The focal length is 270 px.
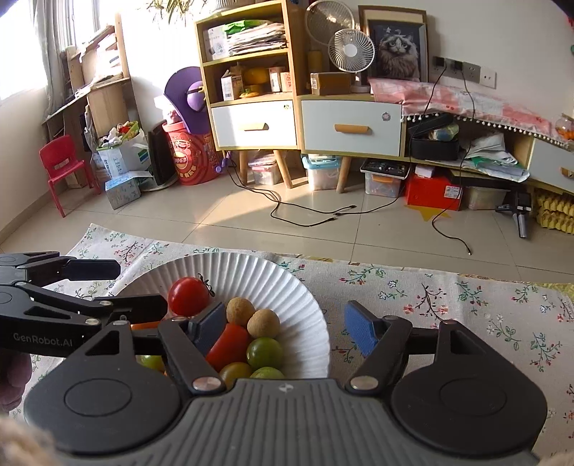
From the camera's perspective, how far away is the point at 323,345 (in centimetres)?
17.0

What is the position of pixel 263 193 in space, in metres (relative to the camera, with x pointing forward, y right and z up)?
(1.127, -0.092, 0.214)

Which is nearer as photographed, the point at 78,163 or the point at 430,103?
the point at 430,103

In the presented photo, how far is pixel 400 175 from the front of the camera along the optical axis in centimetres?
89.3

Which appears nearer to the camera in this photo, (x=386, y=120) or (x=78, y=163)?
(x=386, y=120)

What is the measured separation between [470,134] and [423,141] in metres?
0.211

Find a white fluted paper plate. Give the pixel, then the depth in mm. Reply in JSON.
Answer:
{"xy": [287, 286], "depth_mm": 220}

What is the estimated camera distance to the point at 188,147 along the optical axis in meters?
1.162

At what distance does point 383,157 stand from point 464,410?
97.1cm

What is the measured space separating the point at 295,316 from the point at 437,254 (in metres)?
0.711

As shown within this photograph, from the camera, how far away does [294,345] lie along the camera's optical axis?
0.185m

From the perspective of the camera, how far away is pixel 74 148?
1395mm

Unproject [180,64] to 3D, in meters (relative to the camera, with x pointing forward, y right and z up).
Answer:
(1.122, -0.560, 0.969)

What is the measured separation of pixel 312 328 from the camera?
186mm

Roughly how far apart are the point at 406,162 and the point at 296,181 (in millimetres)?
485

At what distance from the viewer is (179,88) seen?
0.981 metres

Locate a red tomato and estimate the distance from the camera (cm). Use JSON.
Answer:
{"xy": [188, 296], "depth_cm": 21.1}

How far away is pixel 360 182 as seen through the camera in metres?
1.081

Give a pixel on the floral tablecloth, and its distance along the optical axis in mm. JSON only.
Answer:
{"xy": [466, 308], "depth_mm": 206}

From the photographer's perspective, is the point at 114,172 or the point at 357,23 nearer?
the point at 357,23
